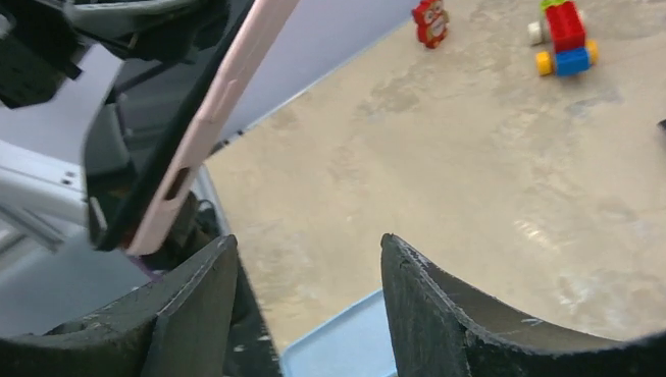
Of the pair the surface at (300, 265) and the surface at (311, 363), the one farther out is the surface at (300, 265).
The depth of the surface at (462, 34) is 66.9 cm.
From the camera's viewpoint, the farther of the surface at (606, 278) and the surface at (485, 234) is the surface at (485, 234).
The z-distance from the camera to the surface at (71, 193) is 43.8 cm.
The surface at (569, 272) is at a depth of 39.8 cm.
